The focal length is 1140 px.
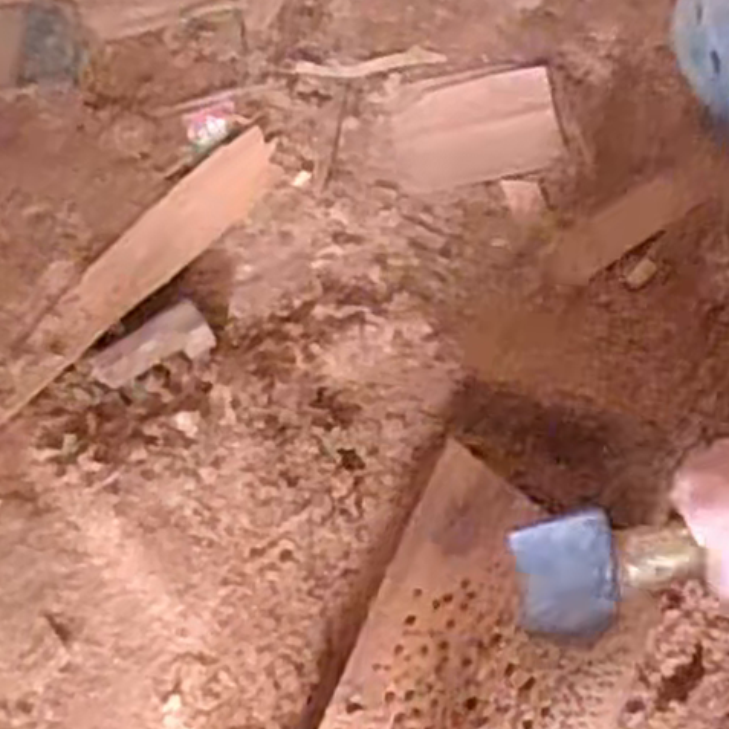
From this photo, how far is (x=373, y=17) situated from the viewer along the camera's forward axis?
0.785 meters

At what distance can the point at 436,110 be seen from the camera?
76.4cm

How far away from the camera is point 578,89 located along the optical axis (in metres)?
0.763

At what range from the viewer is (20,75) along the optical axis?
787 millimetres

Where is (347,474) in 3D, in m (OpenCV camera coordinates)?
(-0.009, 0.062, 0.654)

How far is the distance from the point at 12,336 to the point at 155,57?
22.2 centimetres

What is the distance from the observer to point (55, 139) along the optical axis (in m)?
0.766

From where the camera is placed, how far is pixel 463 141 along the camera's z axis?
751 millimetres

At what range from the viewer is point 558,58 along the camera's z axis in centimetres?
77.0

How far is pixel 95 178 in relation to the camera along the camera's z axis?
0.755 meters

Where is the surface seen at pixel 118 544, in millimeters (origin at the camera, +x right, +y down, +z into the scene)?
(-135, 98, 633)

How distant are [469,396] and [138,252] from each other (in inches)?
9.13

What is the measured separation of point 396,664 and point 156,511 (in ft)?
0.556

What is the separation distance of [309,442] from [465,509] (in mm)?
115

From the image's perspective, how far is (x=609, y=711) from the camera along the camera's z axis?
53.9cm

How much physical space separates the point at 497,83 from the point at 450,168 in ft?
0.246

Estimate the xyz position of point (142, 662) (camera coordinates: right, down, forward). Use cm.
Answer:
(-11.7, 15.7, 61.2)
